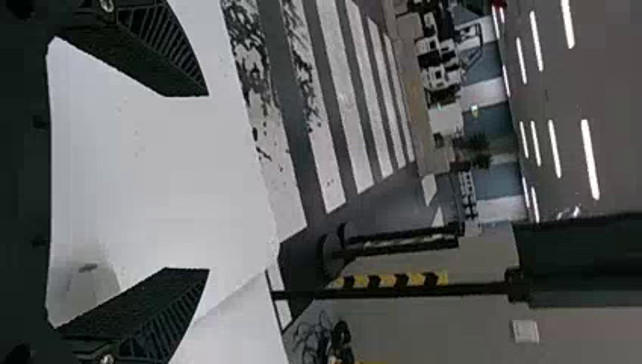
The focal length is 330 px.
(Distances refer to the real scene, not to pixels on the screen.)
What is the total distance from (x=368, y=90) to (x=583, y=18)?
314.8 cm

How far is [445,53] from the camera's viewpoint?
8803 millimetres

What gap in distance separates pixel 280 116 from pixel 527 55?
846.2 cm

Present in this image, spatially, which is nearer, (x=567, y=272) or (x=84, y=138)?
(x=84, y=138)

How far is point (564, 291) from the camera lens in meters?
1.12

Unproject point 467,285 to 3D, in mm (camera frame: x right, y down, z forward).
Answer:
(538, 402, 1251)

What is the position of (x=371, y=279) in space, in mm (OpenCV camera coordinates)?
(313, 682, 2260)

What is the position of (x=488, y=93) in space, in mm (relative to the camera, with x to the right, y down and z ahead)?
(6333, -3411, 12782)

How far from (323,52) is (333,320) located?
7.297 feet

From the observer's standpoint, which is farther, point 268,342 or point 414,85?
point 414,85

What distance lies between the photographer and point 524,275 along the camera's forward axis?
1217 mm

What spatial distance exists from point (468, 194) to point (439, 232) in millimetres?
11939

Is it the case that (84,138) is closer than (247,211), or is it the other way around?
(84,138)

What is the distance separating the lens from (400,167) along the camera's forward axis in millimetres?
4952

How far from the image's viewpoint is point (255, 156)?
22.16 inches

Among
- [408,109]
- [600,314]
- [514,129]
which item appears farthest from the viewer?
[514,129]

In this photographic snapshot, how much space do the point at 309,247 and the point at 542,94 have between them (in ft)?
25.00

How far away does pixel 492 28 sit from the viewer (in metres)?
12.54

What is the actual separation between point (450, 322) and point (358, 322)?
0.62 m

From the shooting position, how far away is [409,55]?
7.09 metres

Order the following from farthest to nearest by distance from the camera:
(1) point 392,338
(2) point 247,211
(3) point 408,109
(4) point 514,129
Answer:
1. (4) point 514,129
2. (3) point 408,109
3. (1) point 392,338
4. (2) point 247,211

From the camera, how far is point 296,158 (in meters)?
2.20

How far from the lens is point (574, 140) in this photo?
574.9 centimetres
